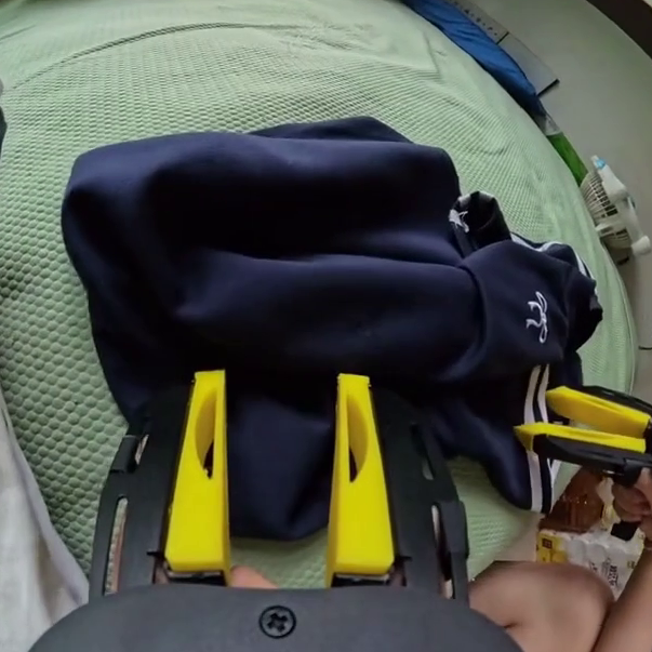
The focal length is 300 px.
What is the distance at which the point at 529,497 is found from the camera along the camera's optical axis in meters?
0.210

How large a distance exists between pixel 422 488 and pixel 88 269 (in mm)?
162

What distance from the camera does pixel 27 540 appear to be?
48 millimetres

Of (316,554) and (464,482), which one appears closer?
(316,554)

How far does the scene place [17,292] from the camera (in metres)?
0.121

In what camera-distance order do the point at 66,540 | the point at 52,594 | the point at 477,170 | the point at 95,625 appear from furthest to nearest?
1. the point at 477,170
2. the point at 66,540
3. the point at 52,594
4. the point at 95,625

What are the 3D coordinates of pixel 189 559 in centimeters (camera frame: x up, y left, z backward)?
(-5.1, 2.9, -4.9)

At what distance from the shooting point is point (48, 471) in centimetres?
10.4

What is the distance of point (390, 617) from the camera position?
0.038 metres

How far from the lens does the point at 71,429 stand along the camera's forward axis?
0.117m

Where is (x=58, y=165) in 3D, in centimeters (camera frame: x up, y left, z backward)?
(12.6, 17.7, -14.8)

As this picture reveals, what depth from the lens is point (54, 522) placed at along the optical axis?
97 millimetres

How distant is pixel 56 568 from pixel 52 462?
0.070 meters

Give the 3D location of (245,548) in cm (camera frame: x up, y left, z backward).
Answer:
(-12.1, 4.2, -13.3)

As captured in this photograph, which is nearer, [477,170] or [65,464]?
[65,464]

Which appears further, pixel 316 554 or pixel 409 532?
pixel 316 554

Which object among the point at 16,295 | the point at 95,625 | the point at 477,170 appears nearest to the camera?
the point at 95,625

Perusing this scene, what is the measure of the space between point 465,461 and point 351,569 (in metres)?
0.194

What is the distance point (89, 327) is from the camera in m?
0.136

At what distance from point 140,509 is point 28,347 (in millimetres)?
137

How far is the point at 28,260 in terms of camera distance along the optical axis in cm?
12.6

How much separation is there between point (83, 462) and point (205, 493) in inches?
4.41
